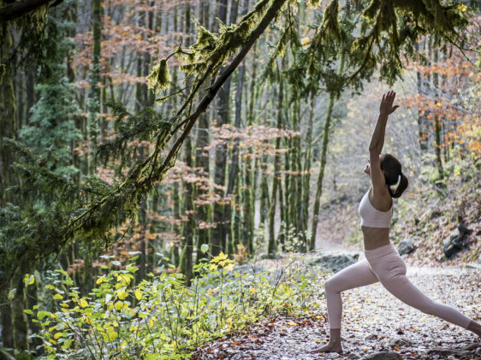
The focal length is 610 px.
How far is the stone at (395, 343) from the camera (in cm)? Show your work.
Endpoints: (383, 345), (410, 341)
True span: about 30.9 cm
Apparent span = sqrt((410 - 383)^2 + (345 - 341)^2) = 27 px
Distance = focal length * true span / apparent span = 610 * 30.9 / 27 = 698.1 cm
